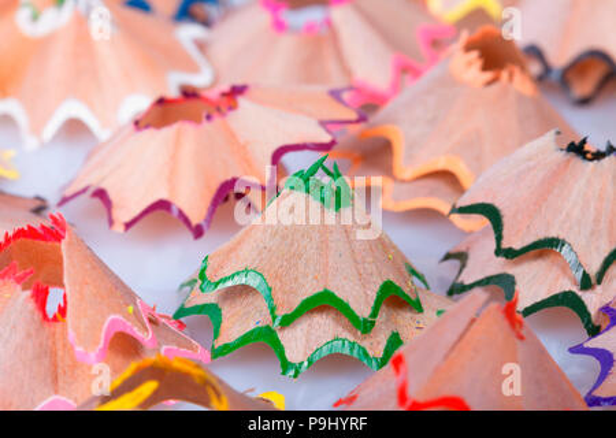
[request] hey which is further back, pixel (x=530, y=223) or pixel (x=65, y=43)
Reply in plain English.
[reply] Comparing pixel (x=65, y=43) and pixel (x=530, y=223), the more distant object is pixel (x=65, y=43).
[request] From the camera, how far is the cone-shaped wood shaving at (x=204, y=152) in inches? A rough figure will do. Reply in plain English.
[reply] In camera coordinates, the cone-shaped wood shaving at (x=204, y=152) has a depth of 4 in.
[request] How far off is the cone-shaped wood shaving at (x=204, y=152) from pixel (x=65, y=43) in inches? A rough figure will do. Reply in plain English.
[reply] As the crow flies, pixel (x=65, y=43) to the cone-shaped wood shaving at (x=204, y=152) is 1 in.
[request] Depth to pixel (x=19, y=88), please. (in inches) A rough figure will do. Reply in plain English.
[reply] Pixel (x=19, y=88) has a depth from the camera of 4 in.
[request] Distance between pixel (x=19, y=88) and pixel (x=530, y=223) please
(in inches) A rough figure will do. Reply in plain English.
[reply] A straight line from pixel (x=19, y=88) to pixel (x=530, y=223) would be 2 in long.
